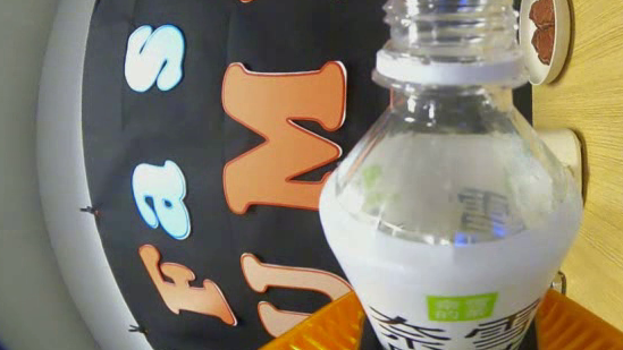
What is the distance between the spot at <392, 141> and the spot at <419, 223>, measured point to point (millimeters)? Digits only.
22
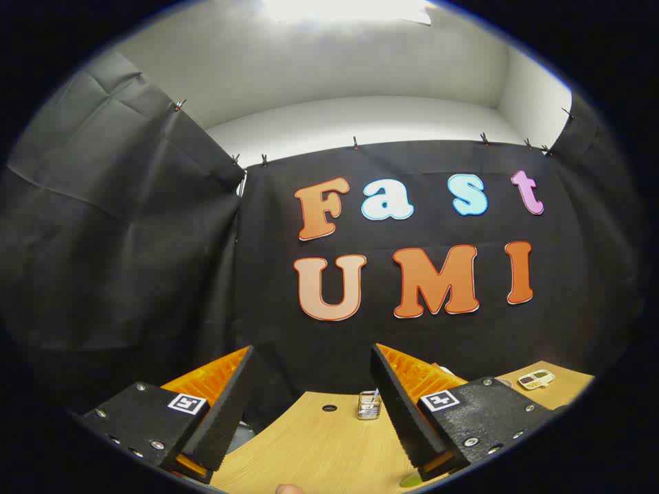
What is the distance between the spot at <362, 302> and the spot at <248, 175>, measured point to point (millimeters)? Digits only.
1065
